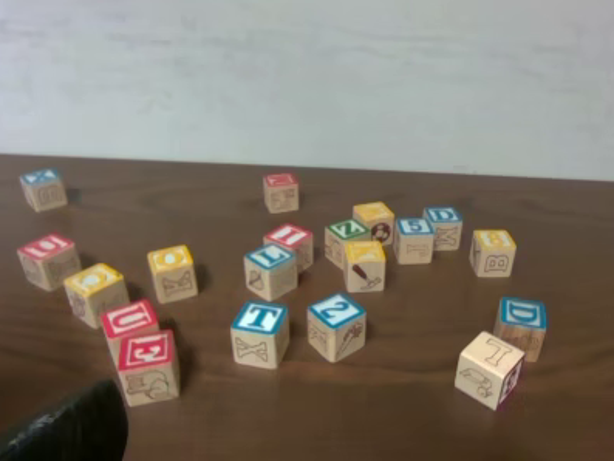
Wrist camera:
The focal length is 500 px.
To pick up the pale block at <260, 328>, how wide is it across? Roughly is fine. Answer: 4 centimeters
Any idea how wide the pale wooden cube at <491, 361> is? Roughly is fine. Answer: 4 centimeters
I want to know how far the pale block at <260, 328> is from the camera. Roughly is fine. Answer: 32 centimeters
